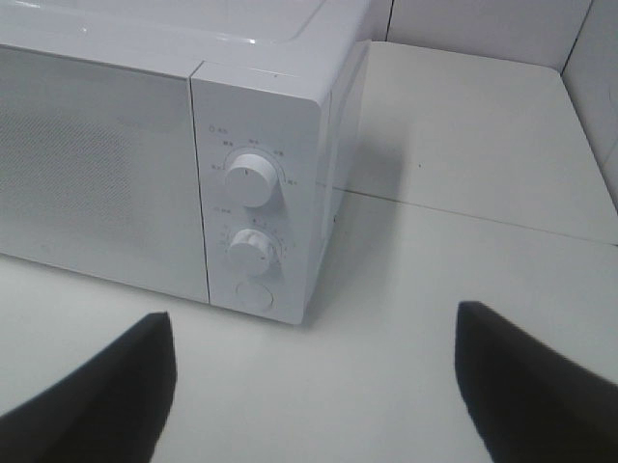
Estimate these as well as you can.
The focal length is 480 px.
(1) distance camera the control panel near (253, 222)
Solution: Depth: 39.2 cm.
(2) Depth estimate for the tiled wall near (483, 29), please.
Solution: About 102.6 cm.
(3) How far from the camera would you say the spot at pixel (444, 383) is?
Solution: Looks like 44.3 cm.
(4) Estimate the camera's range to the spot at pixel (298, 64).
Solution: I'd estimate 35.5 cm.
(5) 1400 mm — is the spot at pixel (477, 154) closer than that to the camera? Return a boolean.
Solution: True
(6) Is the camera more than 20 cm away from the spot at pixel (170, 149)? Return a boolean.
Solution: True
